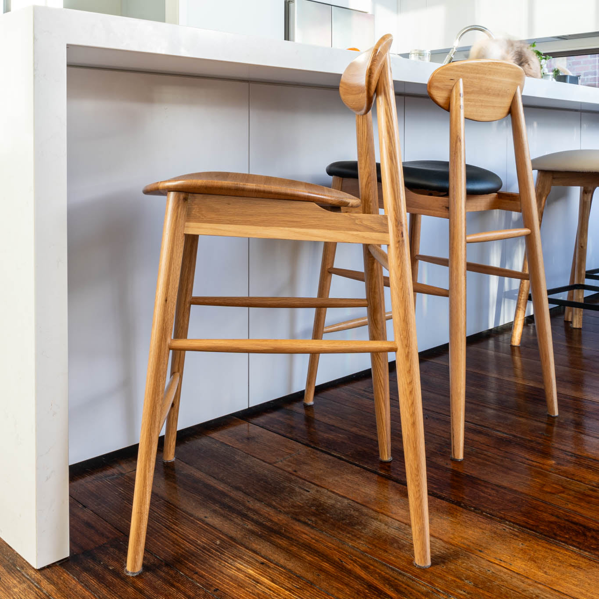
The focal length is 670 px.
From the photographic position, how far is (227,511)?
116 centimetres

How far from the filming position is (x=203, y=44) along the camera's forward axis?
1075 millimetres

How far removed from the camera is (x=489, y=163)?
2.36 meters

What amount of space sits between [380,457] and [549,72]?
6.49 feet

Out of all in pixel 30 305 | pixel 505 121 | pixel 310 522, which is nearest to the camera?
pixel 30 305

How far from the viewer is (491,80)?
1.42 metres

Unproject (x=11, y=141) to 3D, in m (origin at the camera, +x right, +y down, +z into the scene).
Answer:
(-0.42, -0.23, 0.98)

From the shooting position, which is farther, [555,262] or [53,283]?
[555,262]

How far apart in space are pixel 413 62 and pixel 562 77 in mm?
1383

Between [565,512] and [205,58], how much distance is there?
99cm

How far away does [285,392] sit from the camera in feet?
5.77

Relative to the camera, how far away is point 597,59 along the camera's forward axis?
3.76 metres

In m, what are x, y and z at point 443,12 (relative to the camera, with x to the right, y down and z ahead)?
(0.96, -1.90, 4.41)

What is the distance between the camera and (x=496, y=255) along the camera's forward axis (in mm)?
2523

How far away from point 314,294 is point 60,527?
952mm

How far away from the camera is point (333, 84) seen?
1614 mm

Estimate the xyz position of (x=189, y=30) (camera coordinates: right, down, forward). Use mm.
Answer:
(-174, -426, 1053)

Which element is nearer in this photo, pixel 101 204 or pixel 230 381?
pixel 101 204

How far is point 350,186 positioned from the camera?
158 cm

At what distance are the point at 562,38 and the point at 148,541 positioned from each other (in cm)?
383

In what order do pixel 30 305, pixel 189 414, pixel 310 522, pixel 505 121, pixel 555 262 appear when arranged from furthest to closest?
1. pixel 555 262
2. pixel 505 121
3. pixel 189 414
4. pixel 310 522
5. pixel 30 305

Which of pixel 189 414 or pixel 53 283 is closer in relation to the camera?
pixel 53 283

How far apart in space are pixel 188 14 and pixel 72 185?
276cm
